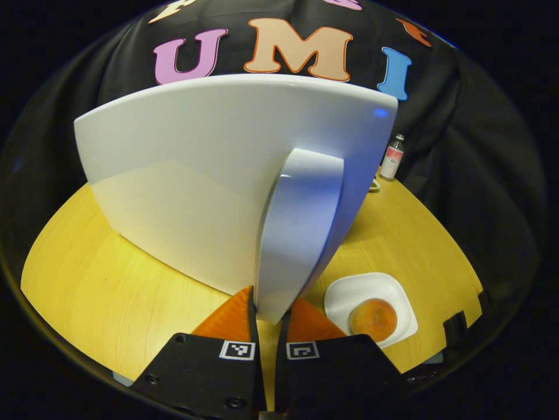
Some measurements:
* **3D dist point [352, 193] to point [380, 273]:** 23.9 cm
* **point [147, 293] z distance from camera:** 17.9 cm
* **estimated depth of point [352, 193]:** 7.7 cm
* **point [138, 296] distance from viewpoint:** 17.0 cm
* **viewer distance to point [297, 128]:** 6.5 cm
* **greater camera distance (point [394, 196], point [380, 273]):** Point [394, 196]
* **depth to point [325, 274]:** 25.1 cm
